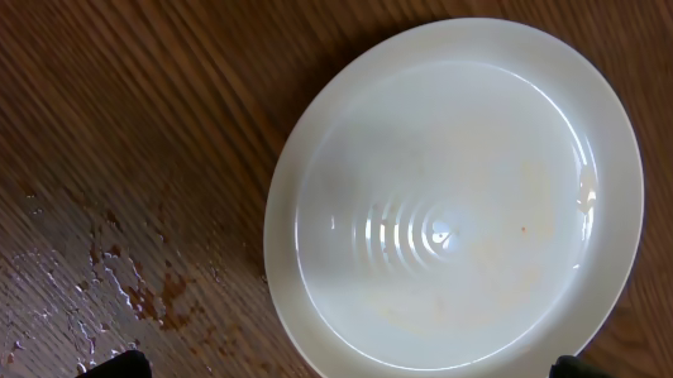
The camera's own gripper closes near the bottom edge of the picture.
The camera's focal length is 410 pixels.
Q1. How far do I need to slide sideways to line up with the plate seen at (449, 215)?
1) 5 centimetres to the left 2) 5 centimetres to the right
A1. 2

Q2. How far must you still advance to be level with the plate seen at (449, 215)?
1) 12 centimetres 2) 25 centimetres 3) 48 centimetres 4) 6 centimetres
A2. 1

